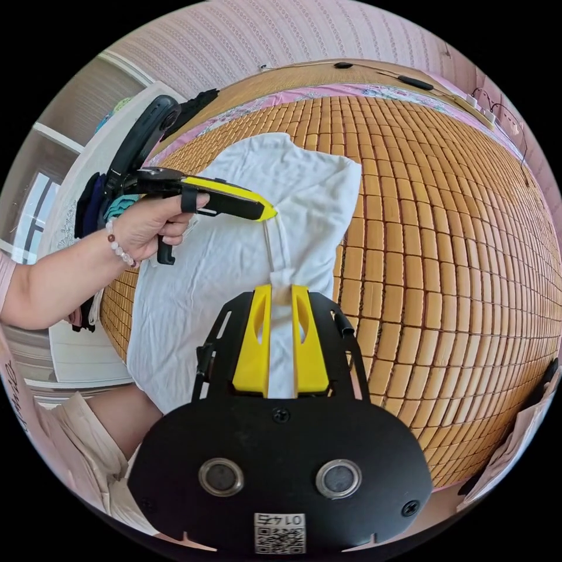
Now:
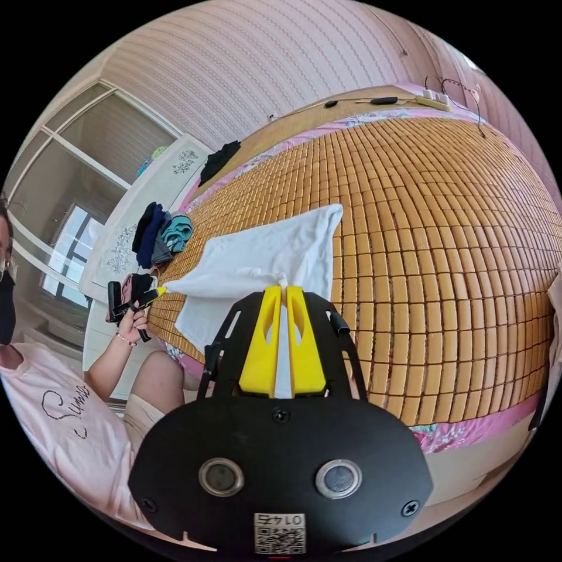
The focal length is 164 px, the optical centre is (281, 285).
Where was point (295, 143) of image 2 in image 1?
[285, 100]
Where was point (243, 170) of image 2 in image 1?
[210, 126]
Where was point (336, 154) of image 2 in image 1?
[347, 129]
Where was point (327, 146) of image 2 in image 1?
[334, 114]
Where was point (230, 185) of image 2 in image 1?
[189, 147]
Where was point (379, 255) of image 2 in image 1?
[384, 361]
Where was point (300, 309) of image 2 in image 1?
moved
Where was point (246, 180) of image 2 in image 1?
[208, 141]
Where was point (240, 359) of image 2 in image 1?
on the gripper
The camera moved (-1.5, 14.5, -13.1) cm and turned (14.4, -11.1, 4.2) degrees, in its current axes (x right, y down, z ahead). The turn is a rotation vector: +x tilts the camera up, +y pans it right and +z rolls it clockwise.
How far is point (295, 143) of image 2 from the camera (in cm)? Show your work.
Match in image 1: (285, 100)
Lens distortion: too large to triangulate
Depth by eye ~ 55.3 cm
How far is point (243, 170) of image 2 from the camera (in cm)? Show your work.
Match in image 1: (210, 126)
Lens distortion: too large to triangulate
Depth by eye ~ 73.5 cm
